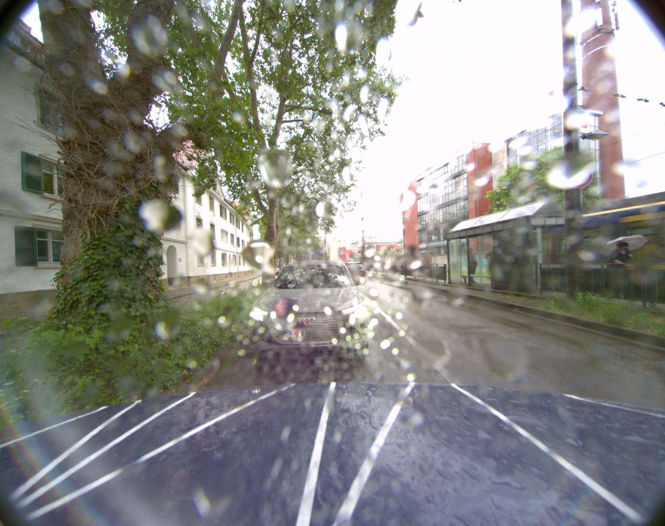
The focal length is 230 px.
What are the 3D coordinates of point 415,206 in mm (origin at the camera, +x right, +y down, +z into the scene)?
(16357, -11682, 46552)

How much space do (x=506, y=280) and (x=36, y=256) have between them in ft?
60.1

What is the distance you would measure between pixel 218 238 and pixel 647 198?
30264mm

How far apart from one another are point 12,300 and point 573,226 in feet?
66.1

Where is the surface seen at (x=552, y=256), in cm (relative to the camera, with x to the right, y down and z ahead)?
(875, -36, 935)

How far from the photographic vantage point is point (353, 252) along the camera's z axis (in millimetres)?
75212

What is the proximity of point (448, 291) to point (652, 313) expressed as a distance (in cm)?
601

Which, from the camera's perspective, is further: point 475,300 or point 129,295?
point 475,300

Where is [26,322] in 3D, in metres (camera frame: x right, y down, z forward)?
(-10.77, 1.98, 8.18)

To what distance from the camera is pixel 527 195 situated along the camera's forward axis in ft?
78.3

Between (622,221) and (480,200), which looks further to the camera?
(480,200)

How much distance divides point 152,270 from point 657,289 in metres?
9.80

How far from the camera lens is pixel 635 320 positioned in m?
5.01

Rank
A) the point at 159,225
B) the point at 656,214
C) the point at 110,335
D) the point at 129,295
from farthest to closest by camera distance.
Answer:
1. the point at 656,214
2. the point at 159,225
3. the point at 129,295
4. the point at 110,335

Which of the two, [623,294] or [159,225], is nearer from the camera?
[159,225]

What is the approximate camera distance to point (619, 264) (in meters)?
6.40

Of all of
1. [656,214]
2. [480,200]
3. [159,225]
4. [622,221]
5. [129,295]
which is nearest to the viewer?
[129,295]

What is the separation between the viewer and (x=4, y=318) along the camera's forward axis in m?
8.38

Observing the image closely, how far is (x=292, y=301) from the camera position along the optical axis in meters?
3.82

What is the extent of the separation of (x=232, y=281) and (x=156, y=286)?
24651 mm

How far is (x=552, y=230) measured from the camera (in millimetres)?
8398

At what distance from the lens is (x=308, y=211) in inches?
784

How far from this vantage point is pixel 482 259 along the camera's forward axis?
9.65 metres
